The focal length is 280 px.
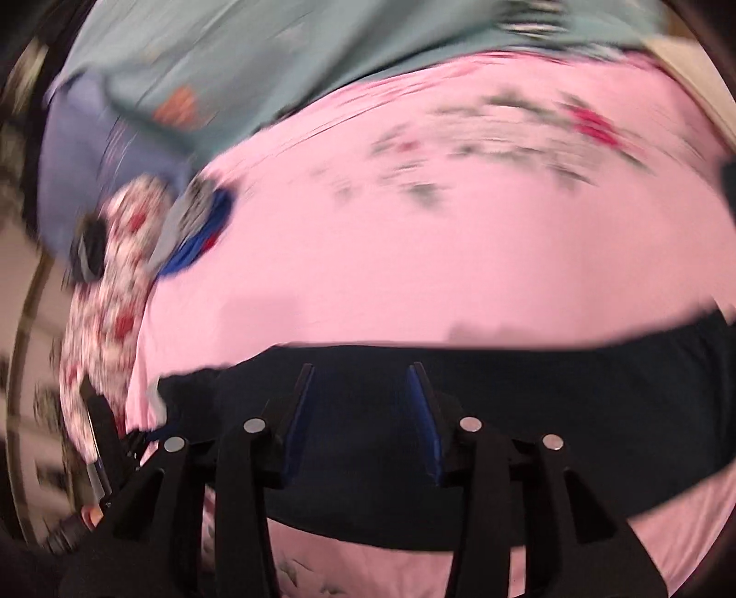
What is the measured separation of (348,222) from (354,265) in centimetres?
5.9

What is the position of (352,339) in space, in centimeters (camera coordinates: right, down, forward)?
(-1.1, 3.3, 24.4)

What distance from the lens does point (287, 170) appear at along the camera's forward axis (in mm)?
413

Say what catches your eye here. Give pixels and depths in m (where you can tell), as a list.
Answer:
- teal cloth [276, 55]
- pants [552, 390]: 0.149 m

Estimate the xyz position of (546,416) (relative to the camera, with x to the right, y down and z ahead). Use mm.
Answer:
(116, 74, 144)

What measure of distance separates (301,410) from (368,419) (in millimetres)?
120

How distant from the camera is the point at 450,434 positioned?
3.01 inches

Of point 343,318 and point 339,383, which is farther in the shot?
point 343,318

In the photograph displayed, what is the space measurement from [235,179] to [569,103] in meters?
0.597

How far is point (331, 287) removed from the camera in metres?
0.279

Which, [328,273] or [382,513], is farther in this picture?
[328,273]

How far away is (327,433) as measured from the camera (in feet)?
0.678

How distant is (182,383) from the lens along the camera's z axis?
0.310 m

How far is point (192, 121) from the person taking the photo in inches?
19.72

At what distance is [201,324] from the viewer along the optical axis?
15.02 inches

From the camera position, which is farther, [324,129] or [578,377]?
[324,129]

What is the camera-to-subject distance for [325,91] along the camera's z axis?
1.404 ft

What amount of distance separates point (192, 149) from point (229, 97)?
243mm
